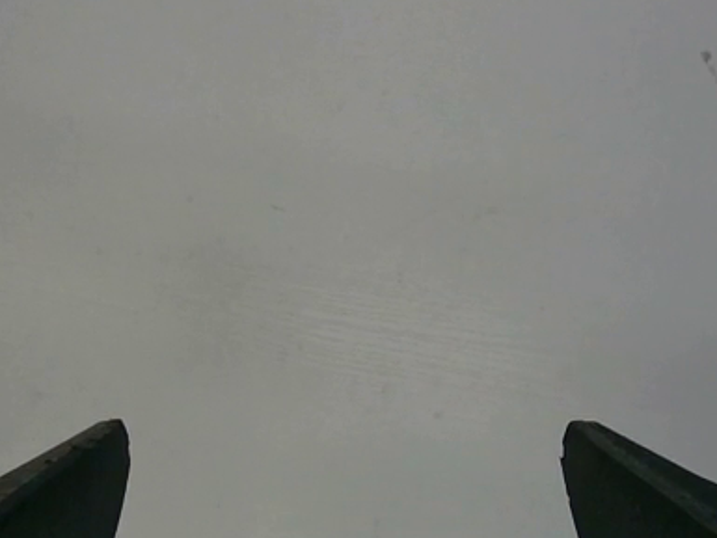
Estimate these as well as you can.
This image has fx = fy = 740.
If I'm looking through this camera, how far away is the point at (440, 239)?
51.2 cm
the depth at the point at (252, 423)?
47.5 cm
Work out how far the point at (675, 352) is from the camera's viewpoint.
49.8 cm
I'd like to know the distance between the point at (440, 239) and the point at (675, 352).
17.8 cm
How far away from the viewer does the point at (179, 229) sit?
50.6 cm
